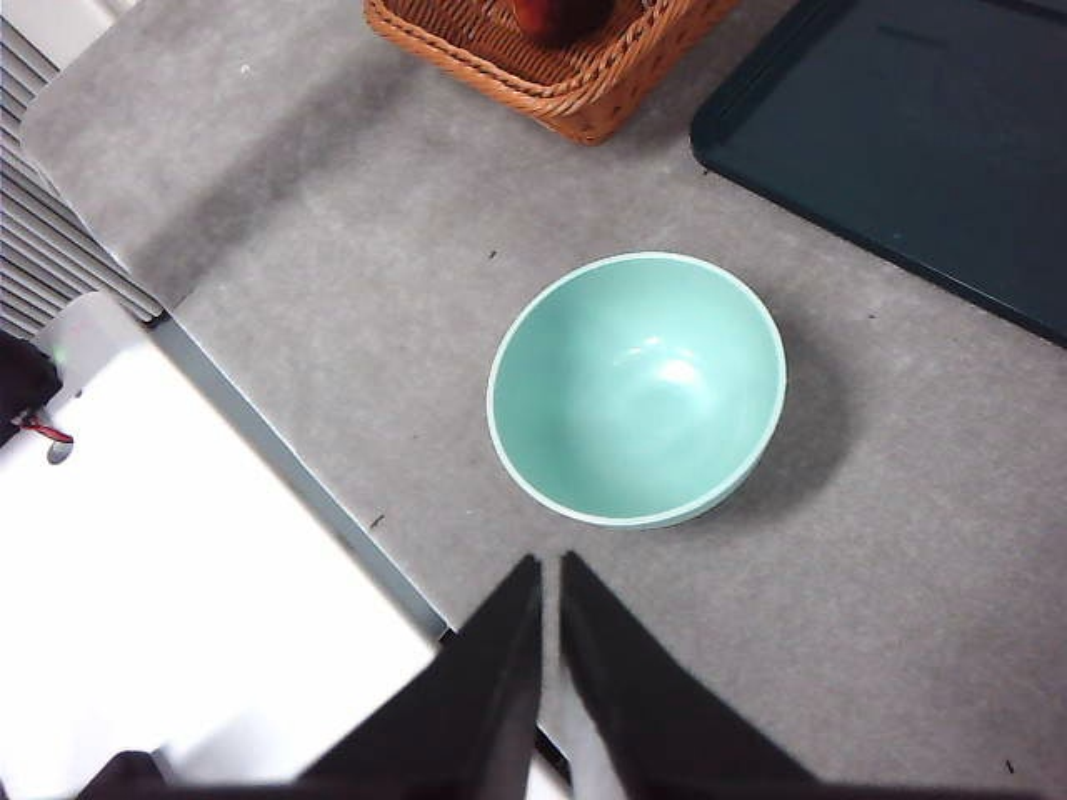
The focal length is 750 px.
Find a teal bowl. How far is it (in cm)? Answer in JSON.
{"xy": [637, 389], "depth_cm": 35.0}
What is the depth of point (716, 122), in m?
0.40
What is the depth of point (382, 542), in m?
0.36
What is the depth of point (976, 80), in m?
0.36
